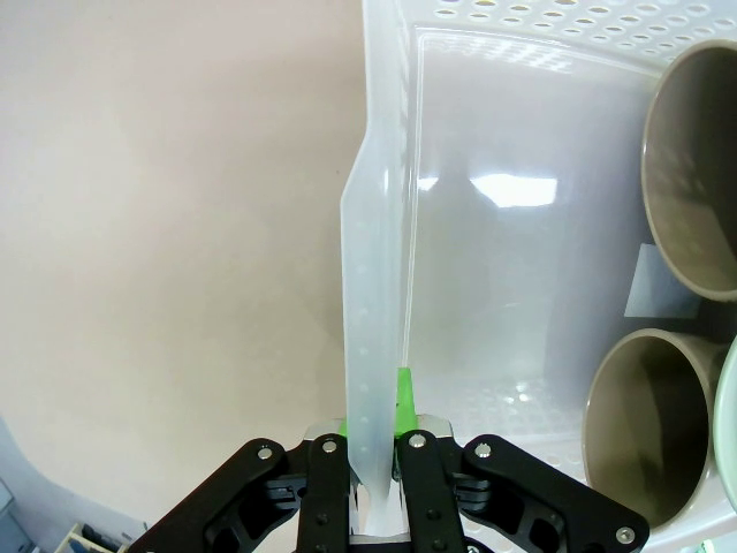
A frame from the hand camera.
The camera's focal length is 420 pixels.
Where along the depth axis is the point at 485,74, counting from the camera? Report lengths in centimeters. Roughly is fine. 16 centimeters.
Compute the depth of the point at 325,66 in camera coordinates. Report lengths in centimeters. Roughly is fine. 16 centimeters.
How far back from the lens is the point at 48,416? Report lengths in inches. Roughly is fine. 11 inches.
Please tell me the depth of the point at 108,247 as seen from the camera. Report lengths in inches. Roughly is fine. 8 inches.
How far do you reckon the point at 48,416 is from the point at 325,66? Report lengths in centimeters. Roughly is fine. 36 centimeters.
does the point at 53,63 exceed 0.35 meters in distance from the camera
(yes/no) No.
